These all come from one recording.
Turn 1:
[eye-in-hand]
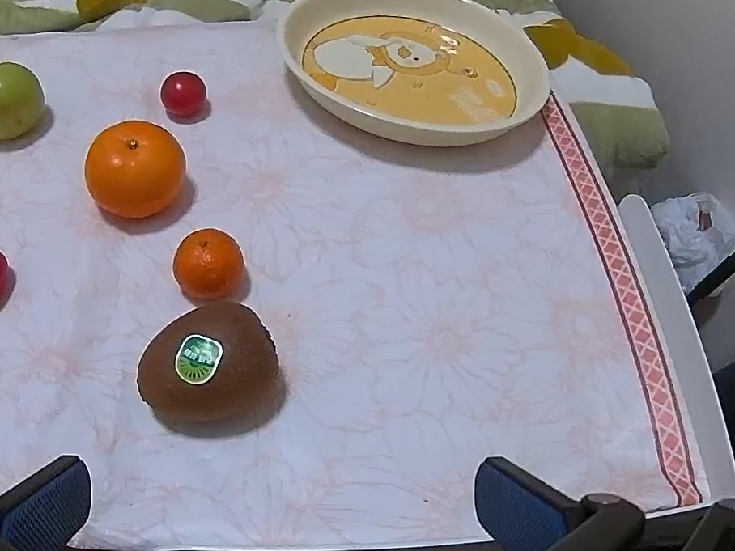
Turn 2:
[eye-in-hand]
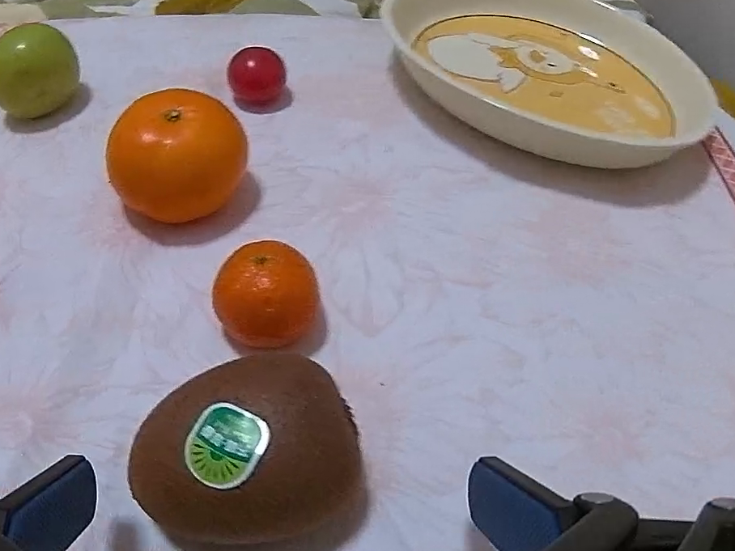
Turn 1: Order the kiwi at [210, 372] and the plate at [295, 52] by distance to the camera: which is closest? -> the kiwi
